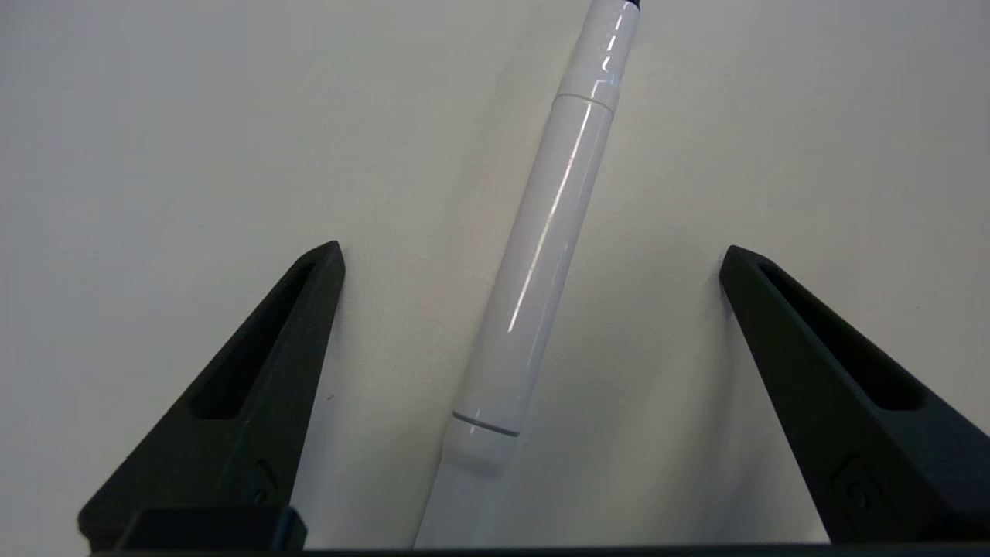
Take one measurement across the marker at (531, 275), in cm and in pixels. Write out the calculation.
True size ~ 1.7 cm
Opposite edges: (500, 266), (563, 285)
Size in the image = sqrt((563 - 500)**2 + (285 - 266)**2) = 66 px
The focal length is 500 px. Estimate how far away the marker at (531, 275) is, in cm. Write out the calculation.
Depth = focal length * true size / size in the image = 500 * 1.7 / 66 = 12.9 cm
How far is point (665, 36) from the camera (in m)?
0.145
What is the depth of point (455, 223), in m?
0.134
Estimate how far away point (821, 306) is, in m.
0.094
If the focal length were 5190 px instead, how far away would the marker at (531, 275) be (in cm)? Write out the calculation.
Depth = focal length * true size / size in the image = 5190 * 1.7 / 66 = 133.7 cm
